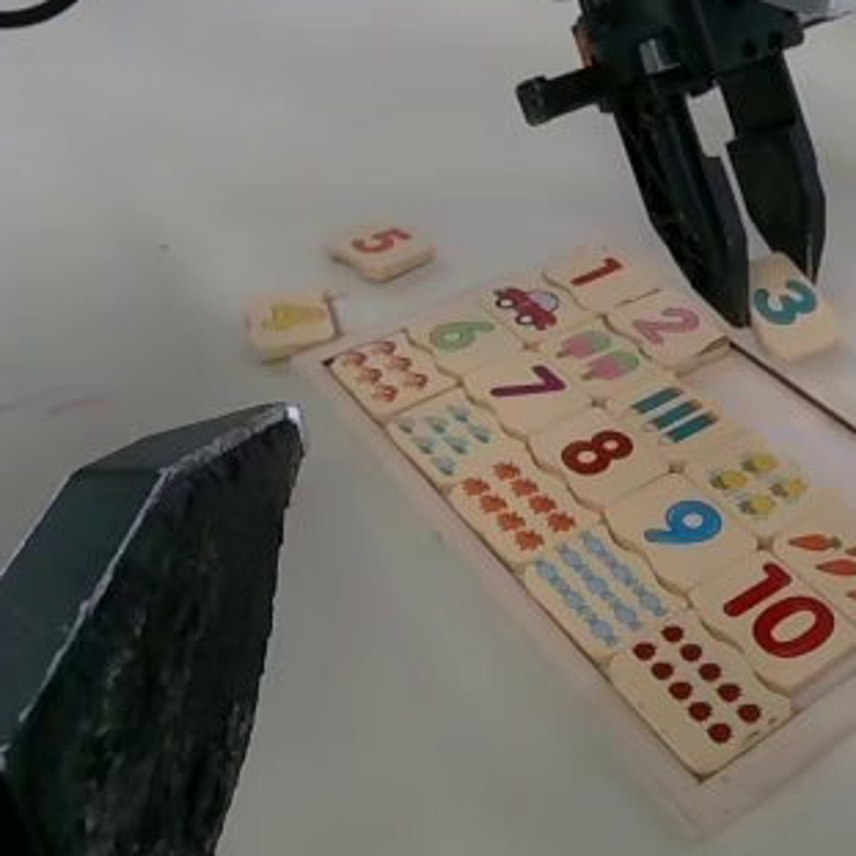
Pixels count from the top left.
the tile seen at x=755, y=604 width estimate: 35 mm
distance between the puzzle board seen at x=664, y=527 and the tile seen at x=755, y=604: 33 mm
